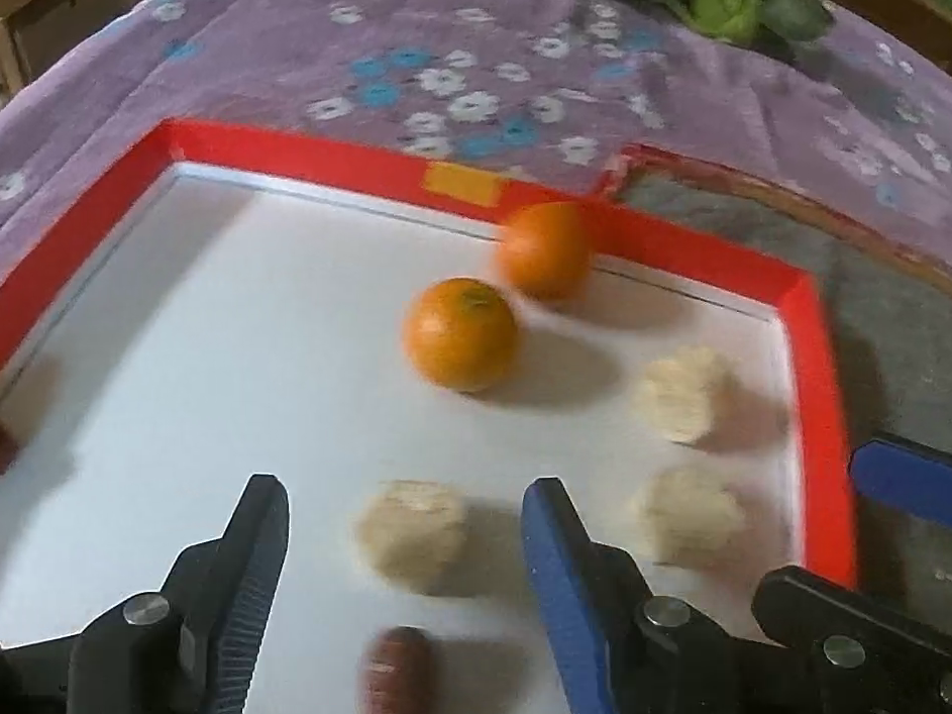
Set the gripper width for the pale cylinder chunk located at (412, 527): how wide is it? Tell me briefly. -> The physical width of the pale cylinder chunk located at (412, 527) comes out to 2.5 centimeters.
